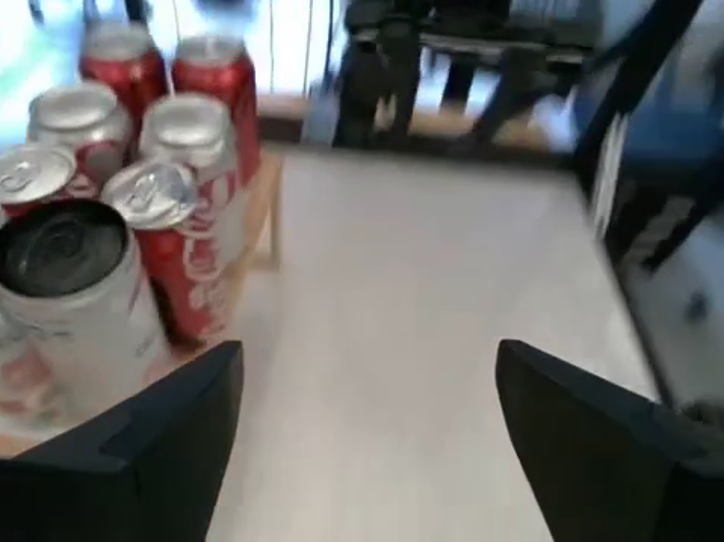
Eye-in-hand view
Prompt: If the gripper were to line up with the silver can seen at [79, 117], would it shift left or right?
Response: Left

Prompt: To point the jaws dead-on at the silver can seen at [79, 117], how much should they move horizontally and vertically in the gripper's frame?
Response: Left: 0.161 m, up: 0.045 m

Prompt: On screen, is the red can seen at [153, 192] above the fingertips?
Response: Yes

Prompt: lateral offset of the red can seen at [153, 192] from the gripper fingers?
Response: Left: 0.099 m

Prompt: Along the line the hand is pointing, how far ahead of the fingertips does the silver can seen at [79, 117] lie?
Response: About 0.221 m

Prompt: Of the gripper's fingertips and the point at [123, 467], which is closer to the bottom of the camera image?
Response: The point at [123, 467]

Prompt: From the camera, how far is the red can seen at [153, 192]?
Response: About 0.257 m

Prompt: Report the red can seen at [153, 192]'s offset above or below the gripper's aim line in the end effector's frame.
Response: Up: 0.008 m

